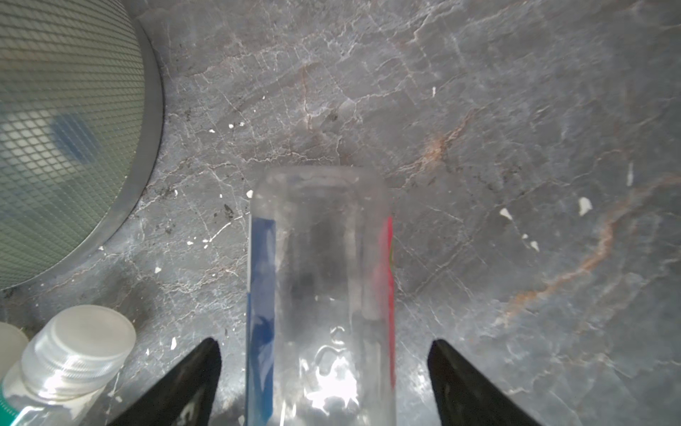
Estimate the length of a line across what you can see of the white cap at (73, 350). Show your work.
Real span ≈ 4.0 cm
Edges: (46, 325), (107, 381)
Apparent span = sqrt((107 - 46)^2 + (381 - 325)^2) = 83 px
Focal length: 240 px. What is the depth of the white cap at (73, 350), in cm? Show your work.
Distance = focal length * real span / apparent span = 240 * 4.0 / 83 = 11.6 cm
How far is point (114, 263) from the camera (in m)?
0.158
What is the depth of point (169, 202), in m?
0.160
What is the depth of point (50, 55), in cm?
10.1
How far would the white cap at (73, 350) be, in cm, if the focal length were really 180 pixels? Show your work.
Distance = focal length * real span / apparent span = 180 * 4.0 / 83 = 8.7 cm
